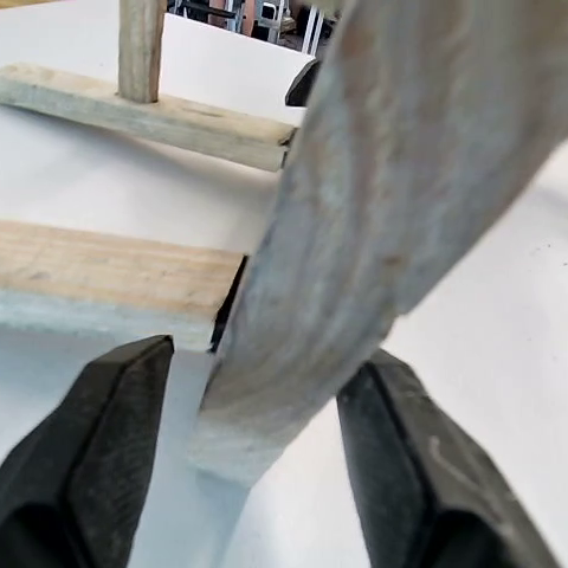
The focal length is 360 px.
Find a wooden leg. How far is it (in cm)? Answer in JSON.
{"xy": [432, 124], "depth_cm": 4.8}
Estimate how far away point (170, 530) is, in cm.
10.1
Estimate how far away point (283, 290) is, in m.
0.063
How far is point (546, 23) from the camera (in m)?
0.038
